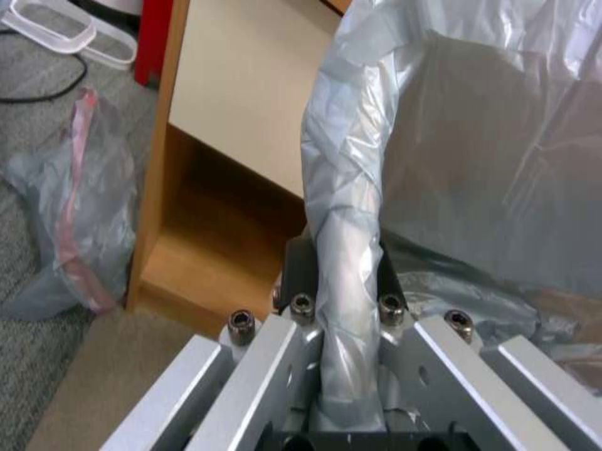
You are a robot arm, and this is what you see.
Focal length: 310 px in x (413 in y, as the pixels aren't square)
measured depth of pixel (180, 83) ... 29.6 centimeters.
pixel (59, 248) distance from lens ... 34.9 centimeters.
pixel (353, 366) depth ... 8.9 centimeters.
greater camera distance (pixel (509, 428), pixel (260, 165)) ... Pixel (260, 165).
distance from pixel (51, 269) to pixel (353, 366) ... 41.2 centimeters.
farther target (pixel (51, 269), pixel (32, 128)) ... Pixel (32, 128).
3D distance between pixel (260, 165) and pixel (32, 128) ... 50.4 centimeters.
d(pixel (180, 83), pixel (509, 428)) ... 31.3 centimeters.
